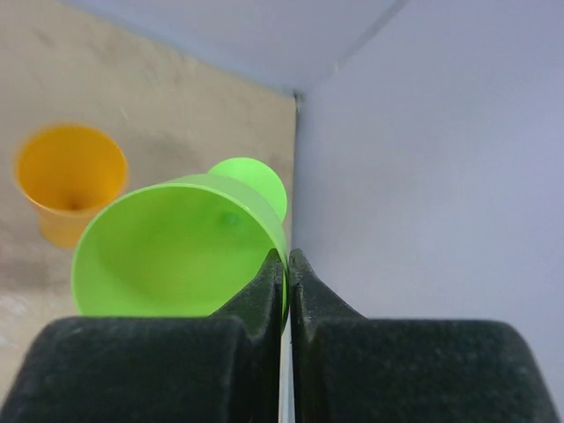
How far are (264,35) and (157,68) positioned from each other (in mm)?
184

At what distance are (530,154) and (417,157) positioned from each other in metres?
0.130

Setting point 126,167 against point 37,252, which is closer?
point 126,167

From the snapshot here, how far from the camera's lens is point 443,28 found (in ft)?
1.422

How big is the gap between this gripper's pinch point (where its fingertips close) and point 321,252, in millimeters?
405

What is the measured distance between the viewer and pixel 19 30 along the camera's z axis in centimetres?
45.2

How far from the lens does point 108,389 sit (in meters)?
0.031

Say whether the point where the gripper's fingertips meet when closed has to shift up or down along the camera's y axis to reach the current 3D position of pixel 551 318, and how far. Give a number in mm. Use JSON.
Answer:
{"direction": "down", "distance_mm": 66}

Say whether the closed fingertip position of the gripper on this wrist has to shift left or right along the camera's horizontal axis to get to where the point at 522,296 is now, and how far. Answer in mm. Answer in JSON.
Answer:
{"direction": "right", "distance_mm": 204}

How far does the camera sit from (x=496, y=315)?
1.015ft

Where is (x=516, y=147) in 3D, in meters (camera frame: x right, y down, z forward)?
(0.218, -0.065, 0.326)

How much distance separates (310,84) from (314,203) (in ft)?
0.829

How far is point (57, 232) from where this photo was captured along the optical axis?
396 mm

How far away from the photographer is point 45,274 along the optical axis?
395 millimetres

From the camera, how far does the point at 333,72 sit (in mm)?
636

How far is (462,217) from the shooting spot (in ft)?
1.177

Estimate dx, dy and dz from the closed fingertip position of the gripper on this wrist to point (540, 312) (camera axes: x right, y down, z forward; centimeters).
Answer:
(20.9, 6.3, 13.1)

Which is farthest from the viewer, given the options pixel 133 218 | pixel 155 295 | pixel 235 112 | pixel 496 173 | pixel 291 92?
pixel 291 92

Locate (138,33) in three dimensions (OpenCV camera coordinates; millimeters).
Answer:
(-236, -288, 541)

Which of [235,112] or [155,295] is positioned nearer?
[155,295]

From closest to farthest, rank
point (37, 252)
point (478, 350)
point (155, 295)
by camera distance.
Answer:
point (478, 350) < point (155, 295) < point (37, 252)

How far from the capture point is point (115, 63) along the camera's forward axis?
0.508m

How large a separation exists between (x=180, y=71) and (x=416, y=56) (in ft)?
1.191

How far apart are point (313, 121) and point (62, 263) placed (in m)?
0.468

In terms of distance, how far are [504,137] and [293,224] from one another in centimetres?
34.6

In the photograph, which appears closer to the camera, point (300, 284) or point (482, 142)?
point (300, 284)

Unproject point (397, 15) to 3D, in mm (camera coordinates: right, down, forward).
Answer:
(166, -303, 516)
